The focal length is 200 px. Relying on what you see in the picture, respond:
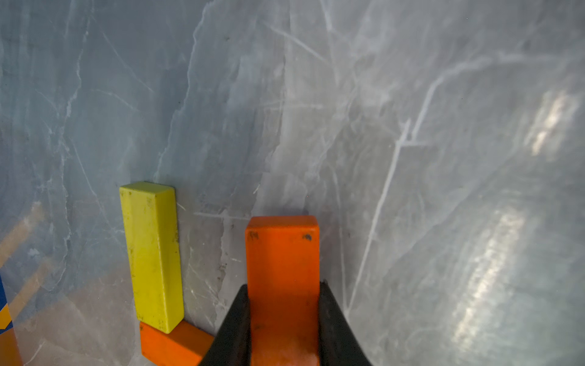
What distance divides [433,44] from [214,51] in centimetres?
9.3

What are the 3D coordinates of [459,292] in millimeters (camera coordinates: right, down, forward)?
(71, 44, 84)

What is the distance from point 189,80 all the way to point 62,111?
125 millimetres

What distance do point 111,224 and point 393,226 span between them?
0.648 ft

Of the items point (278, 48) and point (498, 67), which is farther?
point (278, 48)

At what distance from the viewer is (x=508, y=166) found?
0.07 meters

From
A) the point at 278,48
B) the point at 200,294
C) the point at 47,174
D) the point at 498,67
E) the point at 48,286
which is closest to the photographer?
the point at 498,67

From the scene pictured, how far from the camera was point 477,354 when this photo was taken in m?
0.09

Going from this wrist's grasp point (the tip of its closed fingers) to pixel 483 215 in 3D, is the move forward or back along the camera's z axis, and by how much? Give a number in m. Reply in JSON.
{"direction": "back", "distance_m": 0.019}

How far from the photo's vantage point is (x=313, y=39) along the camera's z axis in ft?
0.28

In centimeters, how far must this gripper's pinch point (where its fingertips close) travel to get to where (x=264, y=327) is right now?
1.5

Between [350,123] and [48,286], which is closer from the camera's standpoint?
[350,123]

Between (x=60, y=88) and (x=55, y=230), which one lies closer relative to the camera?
(x=60, y=88)

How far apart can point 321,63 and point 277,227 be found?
0.07 meters

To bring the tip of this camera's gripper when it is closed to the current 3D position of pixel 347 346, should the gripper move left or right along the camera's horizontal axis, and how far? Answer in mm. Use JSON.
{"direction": "right", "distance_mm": 18}

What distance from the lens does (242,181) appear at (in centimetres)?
11.0

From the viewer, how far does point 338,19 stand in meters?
0.08

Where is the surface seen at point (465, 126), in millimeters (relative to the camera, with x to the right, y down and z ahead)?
(64, -17, 73)

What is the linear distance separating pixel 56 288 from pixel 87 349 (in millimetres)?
70

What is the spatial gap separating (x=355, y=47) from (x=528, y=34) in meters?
0.05

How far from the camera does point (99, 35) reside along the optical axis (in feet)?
0.42

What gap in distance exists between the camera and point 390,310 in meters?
0.10

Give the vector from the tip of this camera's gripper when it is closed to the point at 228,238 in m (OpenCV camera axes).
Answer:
(-0.035, -0.018, 0.026)

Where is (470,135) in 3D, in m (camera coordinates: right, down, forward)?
(0.066, -0.015, 0.073)

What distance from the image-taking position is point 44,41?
0.481 ft

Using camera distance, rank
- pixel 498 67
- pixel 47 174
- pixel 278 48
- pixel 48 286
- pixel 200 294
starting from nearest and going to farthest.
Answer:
pixel 498 67 < pixel 278 48 < pixel 200 294 < pixel 47 174 < pixel 48 286

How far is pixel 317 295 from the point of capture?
0.276 ft
